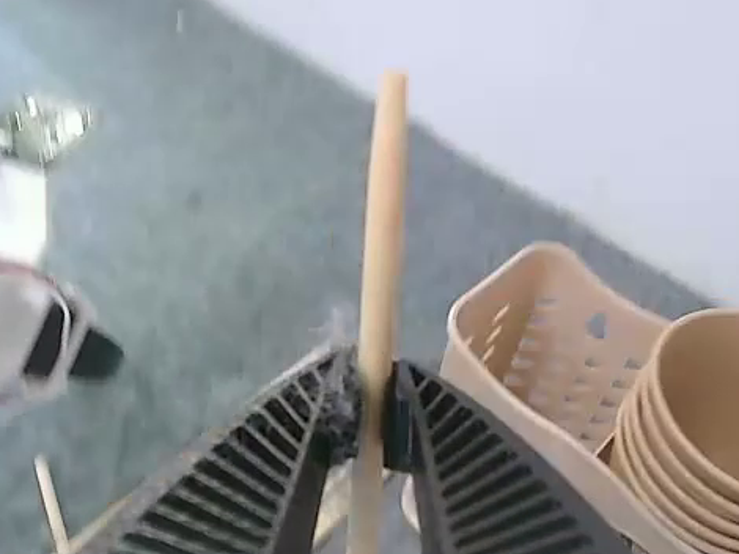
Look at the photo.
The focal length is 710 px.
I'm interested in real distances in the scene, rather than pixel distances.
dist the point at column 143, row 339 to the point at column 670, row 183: 392 millimeters.
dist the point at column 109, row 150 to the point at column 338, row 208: 206 millimeters.
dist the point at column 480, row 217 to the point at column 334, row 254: 123 millimeters.
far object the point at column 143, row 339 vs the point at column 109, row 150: The point at column 109, row 150.
